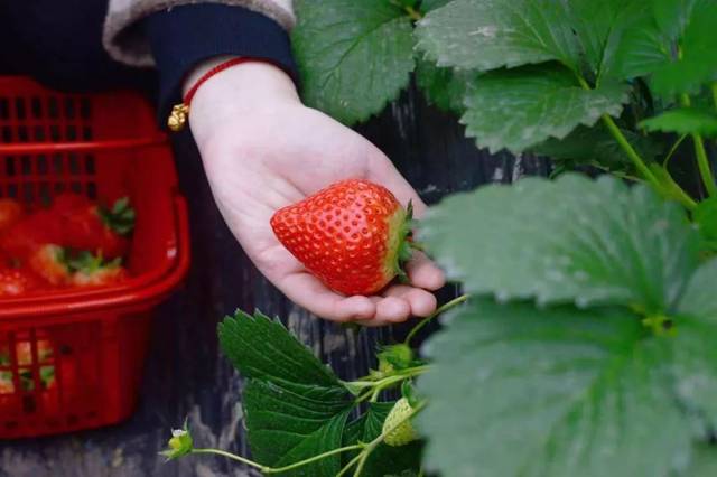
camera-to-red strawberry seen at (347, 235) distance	53.4 centimetres.
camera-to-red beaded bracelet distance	65.9 centimetres.
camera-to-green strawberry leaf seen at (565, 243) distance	39.5 centimetres.
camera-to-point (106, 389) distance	75.3 centimetres.
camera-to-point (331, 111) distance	62.2 centimetres.
